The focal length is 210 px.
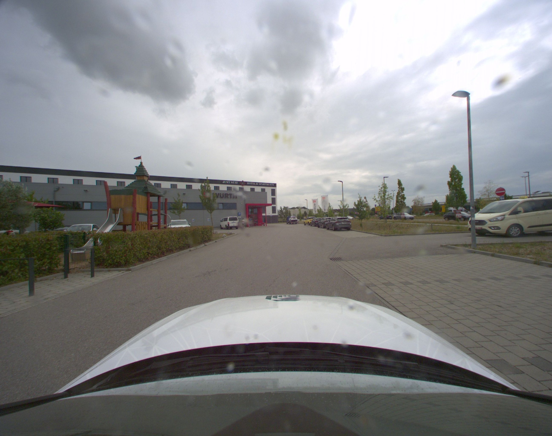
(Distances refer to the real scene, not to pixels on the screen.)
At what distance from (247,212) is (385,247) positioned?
31182mm

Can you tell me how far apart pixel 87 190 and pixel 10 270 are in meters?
29.8

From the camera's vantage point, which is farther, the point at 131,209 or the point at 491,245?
the point at 131,209

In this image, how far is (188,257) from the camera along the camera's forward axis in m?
8.57

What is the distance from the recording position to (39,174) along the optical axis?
46290 mm

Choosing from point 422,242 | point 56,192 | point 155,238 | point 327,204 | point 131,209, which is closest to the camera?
point 155,238

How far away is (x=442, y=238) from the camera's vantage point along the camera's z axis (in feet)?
37.2

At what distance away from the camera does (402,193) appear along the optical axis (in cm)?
3492

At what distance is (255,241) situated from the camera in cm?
1390

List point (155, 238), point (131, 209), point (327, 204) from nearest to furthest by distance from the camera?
point (155, 238), point (131, 209), point (327, 204)

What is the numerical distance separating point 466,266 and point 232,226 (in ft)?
95.3

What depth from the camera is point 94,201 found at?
28.1 m

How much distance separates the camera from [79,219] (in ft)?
89.5

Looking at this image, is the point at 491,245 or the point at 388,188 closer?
the point at 491,245

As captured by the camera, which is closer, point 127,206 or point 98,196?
point 127,206

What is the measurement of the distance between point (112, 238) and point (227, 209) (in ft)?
102

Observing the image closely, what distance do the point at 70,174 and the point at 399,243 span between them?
68.3 metres

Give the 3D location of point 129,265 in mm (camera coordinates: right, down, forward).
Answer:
(-4866, 1547, 6684)

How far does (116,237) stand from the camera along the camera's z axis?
6572 mm

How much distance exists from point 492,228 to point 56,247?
18.3 m

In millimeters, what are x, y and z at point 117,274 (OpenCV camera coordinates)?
(-4688, 1636, 5952)

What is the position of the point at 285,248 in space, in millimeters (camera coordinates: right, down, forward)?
(274, 1563, 10344)

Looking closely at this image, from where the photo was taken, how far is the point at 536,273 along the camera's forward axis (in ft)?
15.7
